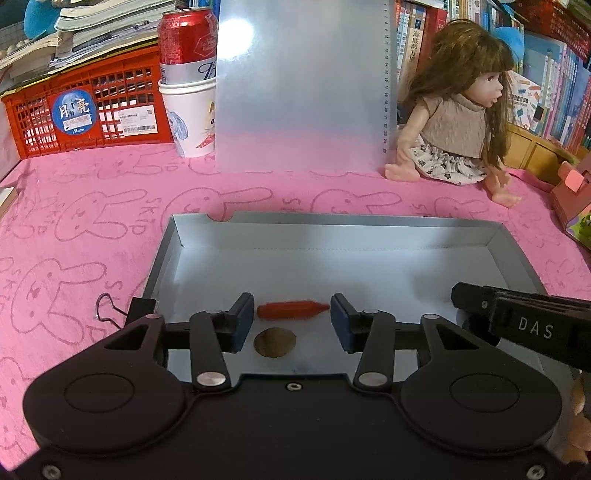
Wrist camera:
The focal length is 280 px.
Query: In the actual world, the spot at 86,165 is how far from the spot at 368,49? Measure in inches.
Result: 16.2 inches.
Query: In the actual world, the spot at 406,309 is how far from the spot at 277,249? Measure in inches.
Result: 4.3 inches.
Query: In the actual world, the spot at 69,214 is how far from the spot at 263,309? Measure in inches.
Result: 9.7 inches.
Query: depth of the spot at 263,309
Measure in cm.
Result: 16.8 centimeters.
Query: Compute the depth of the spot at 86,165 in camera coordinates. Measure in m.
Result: 0.301 meters.
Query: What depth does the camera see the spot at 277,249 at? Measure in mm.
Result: 212 millimeters.
